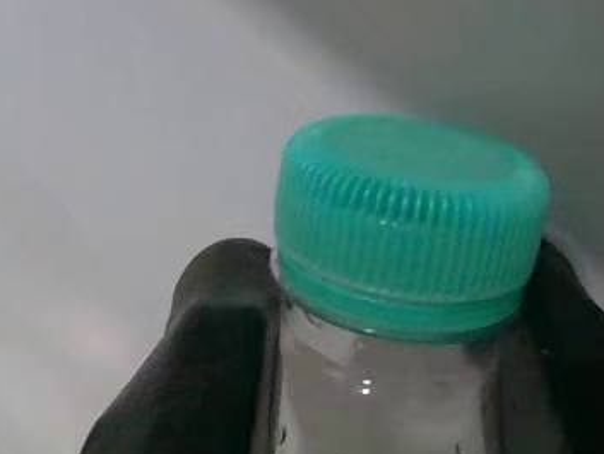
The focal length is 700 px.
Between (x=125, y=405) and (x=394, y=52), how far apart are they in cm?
5.9

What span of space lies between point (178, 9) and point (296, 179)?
2.11 inches

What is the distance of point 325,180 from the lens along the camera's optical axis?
70mm

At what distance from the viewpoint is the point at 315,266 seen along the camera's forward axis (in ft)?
0.236

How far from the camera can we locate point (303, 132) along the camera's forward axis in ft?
0.262

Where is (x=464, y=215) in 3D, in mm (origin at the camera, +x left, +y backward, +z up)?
(-16, -66, 1)

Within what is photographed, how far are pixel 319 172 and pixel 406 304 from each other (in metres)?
0.016

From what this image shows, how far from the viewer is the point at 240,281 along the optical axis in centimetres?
7.3

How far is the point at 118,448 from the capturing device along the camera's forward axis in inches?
2.41

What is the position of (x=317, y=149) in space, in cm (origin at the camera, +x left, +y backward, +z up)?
(-0.2, -7.5, 0.8)

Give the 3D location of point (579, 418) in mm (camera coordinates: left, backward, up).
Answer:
(-26, -62, -18)

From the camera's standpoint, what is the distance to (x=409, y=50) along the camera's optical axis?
0.094m

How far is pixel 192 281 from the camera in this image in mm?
77

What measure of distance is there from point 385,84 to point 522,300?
0.039m

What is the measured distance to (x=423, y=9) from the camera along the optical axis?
0.296 feet

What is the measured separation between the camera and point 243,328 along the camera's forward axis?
67 mm
